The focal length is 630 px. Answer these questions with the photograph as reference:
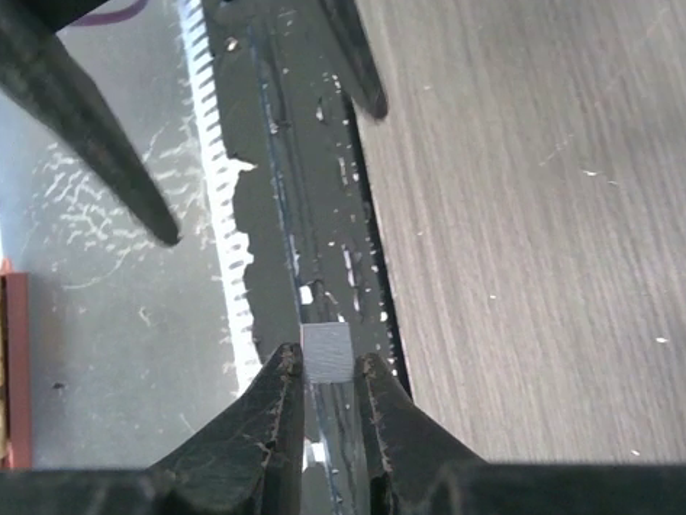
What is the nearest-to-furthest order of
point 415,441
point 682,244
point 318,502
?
point 415,441 < point 682,244 < point 318,502

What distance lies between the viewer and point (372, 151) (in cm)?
35.7

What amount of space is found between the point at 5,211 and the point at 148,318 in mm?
275

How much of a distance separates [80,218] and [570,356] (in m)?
0.437

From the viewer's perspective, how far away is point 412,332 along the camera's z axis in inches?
13.23

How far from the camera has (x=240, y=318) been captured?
16.53 inches

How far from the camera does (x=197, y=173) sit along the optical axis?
0.449 metres

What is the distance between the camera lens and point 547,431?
0.941ft

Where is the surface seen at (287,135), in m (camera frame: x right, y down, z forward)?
(-0.034, -0.076, 0.398)

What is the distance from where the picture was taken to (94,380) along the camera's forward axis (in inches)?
21.05

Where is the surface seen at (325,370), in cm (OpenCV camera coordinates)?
(-0.4, 2.8, 15.3)

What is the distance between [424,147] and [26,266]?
45.6 cm

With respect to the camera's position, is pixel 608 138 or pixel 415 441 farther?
pixel 608 138

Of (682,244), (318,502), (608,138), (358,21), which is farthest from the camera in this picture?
(318,502)

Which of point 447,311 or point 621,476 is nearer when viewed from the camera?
point 621,476

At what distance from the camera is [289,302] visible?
39.2 cm

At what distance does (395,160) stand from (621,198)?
0.401 ft

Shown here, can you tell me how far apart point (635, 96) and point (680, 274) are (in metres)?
0.078

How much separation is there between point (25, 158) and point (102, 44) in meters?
0.162

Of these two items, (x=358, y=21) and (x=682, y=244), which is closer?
(x=358, y=21)

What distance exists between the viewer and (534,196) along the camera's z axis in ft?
0.969

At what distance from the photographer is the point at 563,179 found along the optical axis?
0.941ft

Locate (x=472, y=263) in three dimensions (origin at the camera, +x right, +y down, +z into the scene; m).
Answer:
(0.065, 0.003, 0.315)
